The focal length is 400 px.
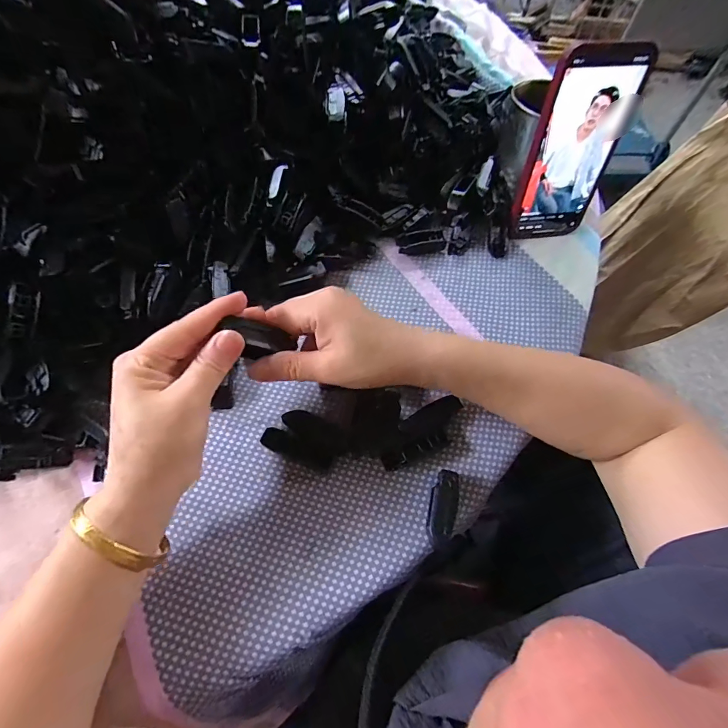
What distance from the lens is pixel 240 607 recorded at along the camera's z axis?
0.863 feet

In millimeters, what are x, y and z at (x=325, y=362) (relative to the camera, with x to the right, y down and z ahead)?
(-24, -1, 251)

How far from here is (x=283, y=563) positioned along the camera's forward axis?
0.277 metres

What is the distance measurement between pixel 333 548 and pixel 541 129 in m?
0.380

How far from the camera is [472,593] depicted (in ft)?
1.913

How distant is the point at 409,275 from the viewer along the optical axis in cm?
38.9

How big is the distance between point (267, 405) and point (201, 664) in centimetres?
17.4

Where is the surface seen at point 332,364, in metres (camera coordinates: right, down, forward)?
(-0.020, 0.000, 0.251)

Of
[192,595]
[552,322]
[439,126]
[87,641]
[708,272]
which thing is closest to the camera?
[87,641]

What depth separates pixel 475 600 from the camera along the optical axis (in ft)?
1.902

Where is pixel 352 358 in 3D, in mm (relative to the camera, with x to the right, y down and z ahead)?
(-7, -4, 251)

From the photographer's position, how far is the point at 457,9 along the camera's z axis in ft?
2.011

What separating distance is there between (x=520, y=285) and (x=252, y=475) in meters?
0.301

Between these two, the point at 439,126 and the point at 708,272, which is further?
the point at 708,272

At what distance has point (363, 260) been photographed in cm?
39.0

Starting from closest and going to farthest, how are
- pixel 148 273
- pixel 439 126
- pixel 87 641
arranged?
pixel 87 641 < pixel 148 273 < pixel 439 126

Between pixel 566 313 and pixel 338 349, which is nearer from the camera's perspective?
pixel 338 349

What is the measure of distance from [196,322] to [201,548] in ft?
0.527

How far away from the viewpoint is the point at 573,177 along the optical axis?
37.3 cm

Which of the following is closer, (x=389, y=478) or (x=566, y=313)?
(x=389, y=478)

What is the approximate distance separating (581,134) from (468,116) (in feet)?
0.401

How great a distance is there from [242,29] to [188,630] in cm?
45.6

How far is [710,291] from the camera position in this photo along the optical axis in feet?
2.886
